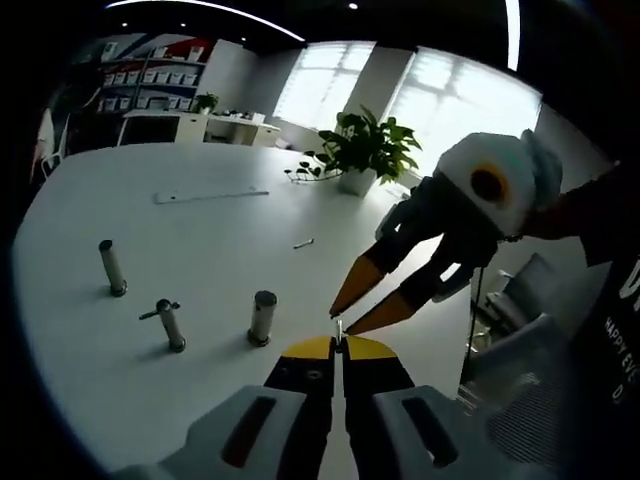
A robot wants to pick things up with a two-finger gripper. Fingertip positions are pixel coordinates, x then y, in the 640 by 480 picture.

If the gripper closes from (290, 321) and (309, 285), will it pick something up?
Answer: No

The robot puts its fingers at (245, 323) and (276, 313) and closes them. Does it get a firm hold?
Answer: Yes

